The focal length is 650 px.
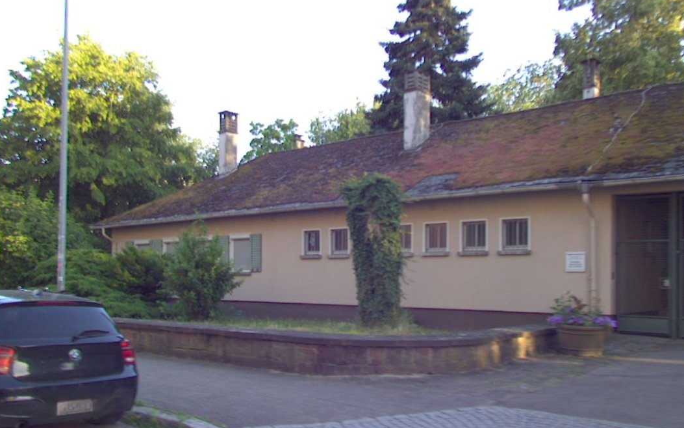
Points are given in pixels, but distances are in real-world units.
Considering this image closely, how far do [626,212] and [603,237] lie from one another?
3.33 feet

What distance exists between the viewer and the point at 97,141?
33281 mm

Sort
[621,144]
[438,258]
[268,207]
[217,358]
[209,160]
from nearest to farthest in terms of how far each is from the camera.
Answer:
[217,358] < [621,144] < [438,258] < [268,207] < [209,160]

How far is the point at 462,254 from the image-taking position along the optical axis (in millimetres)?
16012

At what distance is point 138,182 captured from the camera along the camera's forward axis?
32.1m

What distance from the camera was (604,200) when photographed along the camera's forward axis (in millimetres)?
14028

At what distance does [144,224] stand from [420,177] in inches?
446

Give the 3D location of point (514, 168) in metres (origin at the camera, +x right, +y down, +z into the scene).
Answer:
(4.10, -1.02, 15.63)

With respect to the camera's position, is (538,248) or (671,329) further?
(538,248)

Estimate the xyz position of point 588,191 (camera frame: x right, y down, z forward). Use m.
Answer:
(5.10, -0.44, 13.62)

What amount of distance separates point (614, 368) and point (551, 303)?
5.29 metres

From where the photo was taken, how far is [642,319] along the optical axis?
13.5 m

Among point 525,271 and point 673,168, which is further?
point 525,271

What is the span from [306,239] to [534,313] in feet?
24.3

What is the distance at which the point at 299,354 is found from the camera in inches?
352

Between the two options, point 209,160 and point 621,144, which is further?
point 209,160

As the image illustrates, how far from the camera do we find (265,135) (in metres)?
36.4

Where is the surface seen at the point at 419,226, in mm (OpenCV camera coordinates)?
(2014, 339, 16901)

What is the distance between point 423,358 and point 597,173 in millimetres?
7103

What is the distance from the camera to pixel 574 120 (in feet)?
57.8

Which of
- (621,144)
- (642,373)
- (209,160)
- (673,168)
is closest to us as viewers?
(642,373)

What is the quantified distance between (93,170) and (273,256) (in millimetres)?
12533

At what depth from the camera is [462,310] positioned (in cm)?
1596
